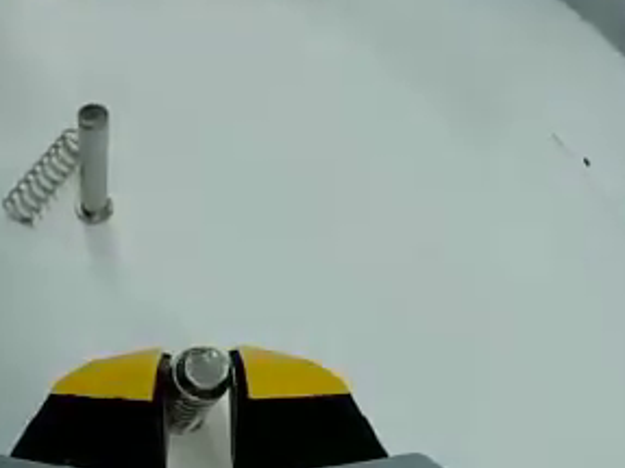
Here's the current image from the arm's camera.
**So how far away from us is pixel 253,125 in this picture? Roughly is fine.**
255 millimeters

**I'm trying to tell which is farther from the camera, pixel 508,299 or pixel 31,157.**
pixel 508,299

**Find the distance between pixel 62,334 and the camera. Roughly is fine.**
151 millimeters

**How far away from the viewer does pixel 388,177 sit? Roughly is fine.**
266 millimeters

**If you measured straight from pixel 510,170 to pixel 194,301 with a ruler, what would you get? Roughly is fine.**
247 millimeters

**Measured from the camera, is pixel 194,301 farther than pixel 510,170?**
no

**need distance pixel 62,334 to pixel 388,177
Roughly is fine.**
191 millimeters

